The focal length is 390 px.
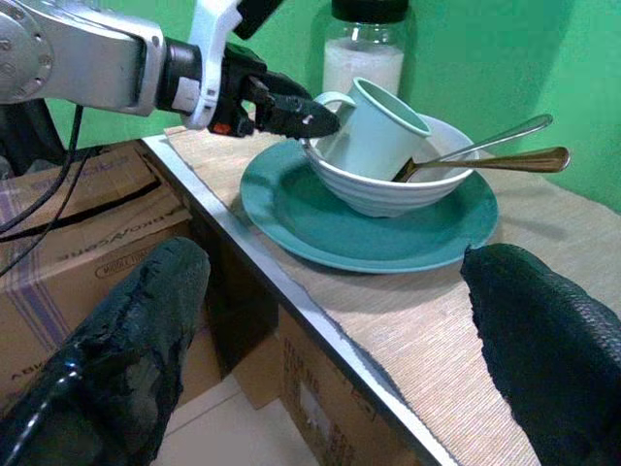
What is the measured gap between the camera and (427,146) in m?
0.372

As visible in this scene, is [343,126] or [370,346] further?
[343,126]

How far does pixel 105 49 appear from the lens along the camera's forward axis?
210 millimetres

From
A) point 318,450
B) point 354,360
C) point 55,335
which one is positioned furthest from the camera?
point 318,450

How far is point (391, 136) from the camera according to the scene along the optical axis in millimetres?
303

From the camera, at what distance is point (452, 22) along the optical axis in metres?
0.443

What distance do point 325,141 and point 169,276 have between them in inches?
10.43

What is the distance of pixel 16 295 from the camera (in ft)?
1.795

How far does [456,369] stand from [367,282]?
0.084 m

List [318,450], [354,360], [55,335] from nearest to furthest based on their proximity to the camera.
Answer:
1. [354,360]
2. [55,335]
3. [318,450]

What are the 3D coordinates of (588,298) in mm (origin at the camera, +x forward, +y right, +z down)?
(69, 49, 12)

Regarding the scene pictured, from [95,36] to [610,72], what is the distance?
0.404m

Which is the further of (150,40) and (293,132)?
(293,132)

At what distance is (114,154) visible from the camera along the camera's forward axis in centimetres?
80.7

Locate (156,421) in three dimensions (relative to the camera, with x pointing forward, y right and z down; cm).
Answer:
(6.8, -2.7, 3.4)

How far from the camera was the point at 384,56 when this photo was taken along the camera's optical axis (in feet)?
1.552

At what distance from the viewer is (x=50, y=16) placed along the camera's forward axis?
7.55 inches

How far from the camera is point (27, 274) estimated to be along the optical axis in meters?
0.559

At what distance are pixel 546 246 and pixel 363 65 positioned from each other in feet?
0.964

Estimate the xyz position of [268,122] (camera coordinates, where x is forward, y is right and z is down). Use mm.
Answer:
(268, -28, -73)

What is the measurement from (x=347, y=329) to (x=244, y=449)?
2.349 ft

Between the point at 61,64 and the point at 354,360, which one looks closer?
the point at 61,64

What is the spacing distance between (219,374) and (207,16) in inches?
32.86
